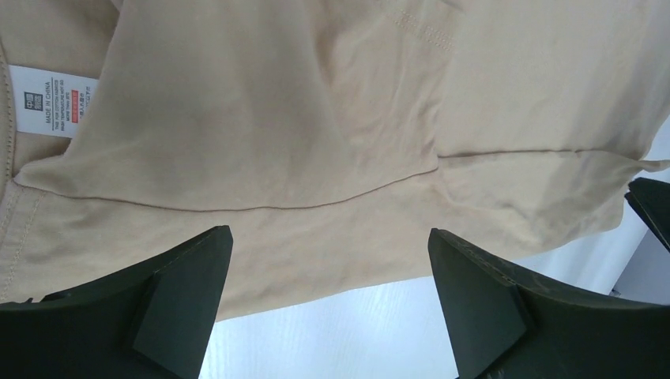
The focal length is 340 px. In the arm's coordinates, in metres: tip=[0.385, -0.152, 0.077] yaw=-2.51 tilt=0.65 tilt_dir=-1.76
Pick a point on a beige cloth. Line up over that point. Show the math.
Beige cloth: pixel (331, 125)
Where the gripper would land: (279, 183)
Offset right in the picture ≈ 0.033 m
Offset up in the picture ≈ 0.029 m
Picture right, in the arm's axes = (cos(yaw), sin(yaw)) = (cos(-2.51), sin(-2.51)) = (-0.807, -0.590)
Picture up, in the arm's axes = (-sin(yaw), cos(yaw)) = (0.590, -0.807)
Move = offset right · picture right + offset up · picture up = 0.033 · (-0.807, -0.590) + 0.029 · (0.590, -0.807) = (-0.010, -0.043) m
Goal = tip + move = (0.385, -0.152) + (-0.010, -0.043) = (0.375, -0.195) m
Distance to move = √((-0.010)² + (-0.043)²) = 0.044 m
Lined up already (within 0.02 m)? 0.044 ≥ 0.02, so no
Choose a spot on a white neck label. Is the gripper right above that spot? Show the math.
White neck label: pixel (52, 94)
Where the gripper would land: (279, 183)
Offset right in the picture ≈ -0.089 m
Offset up in the picture ≈ 0.058 m
Picture right, in the arm's axes = (cos(yaw), sin(yaw)) = (cos(-2.51), sin(-2.51)) = (-0.807, -0.590)
Picture up, in the arm's axes = (-sin(yaw), cos(yaw)) = (0.590, -0.807)
Move = offset right · picture right + offset up · picture up = -0.089 · (-0.807, -0.590) + 0.058 · (0.590, -0.807) = (0.106, 0.006) m
Goal = tip + move = (0.385, -0.152) + (0.106, 0.006) = (0.491, -0.146) m
Distance to move = √(0.106² + 0.006²) = 0.106 m
Lined up (within 0.02 m)? 0.106 ≥ 0.02, so no
